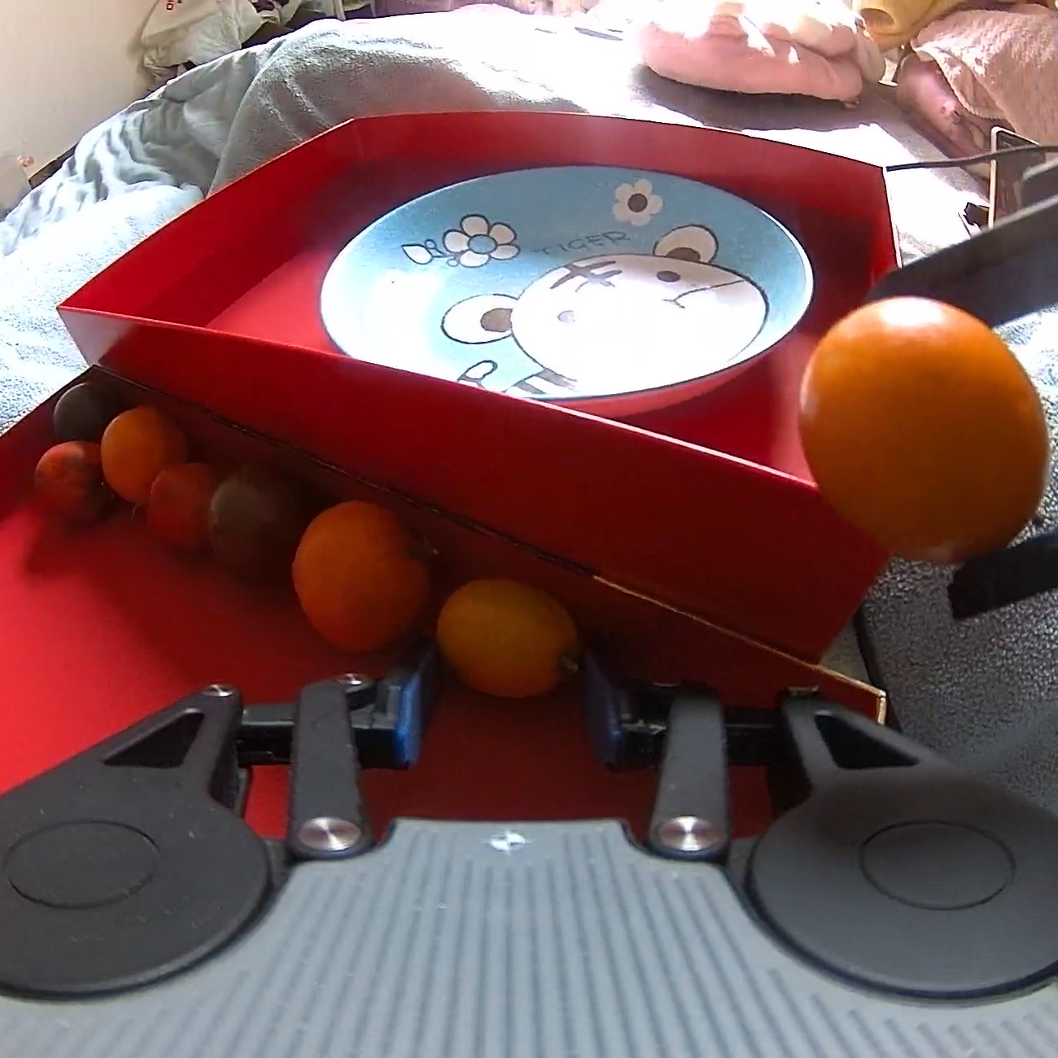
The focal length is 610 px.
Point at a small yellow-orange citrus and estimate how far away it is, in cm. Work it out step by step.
Pixel: (508, 637)
Edge pixels: (489, 694), (523, 584)
Size in pixels = √((523 − 489)² + (694 − 584)²) = 115 px
Real size ≈ 2.9 cm
Depth = focal length × real size / size in pixels = 610 × 2.9 / 115 = 15.4 cm
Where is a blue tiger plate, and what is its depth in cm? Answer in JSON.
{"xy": [569, 281], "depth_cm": 27.2}
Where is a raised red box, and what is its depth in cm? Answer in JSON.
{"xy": [479, 456], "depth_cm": 14.7}
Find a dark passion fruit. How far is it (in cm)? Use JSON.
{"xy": [255, 515], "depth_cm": 17.2}
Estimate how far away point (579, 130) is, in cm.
28.7
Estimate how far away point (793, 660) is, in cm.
13.7
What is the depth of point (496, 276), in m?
0.282
